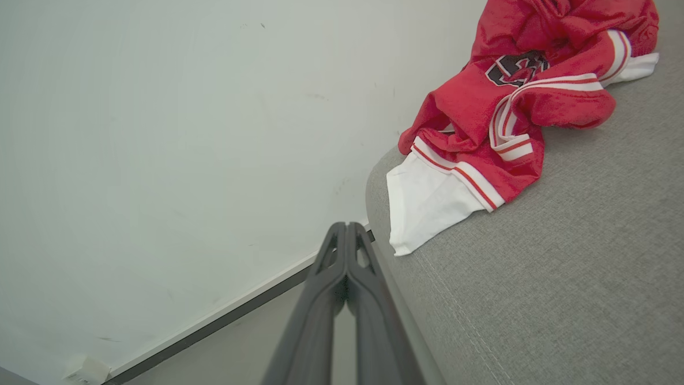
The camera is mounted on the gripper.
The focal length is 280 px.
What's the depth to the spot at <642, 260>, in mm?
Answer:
156
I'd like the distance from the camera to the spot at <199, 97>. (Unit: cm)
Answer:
60.3
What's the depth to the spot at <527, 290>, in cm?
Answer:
19.0
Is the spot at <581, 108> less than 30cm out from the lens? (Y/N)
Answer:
Y
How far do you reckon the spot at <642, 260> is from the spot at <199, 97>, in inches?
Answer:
27.5
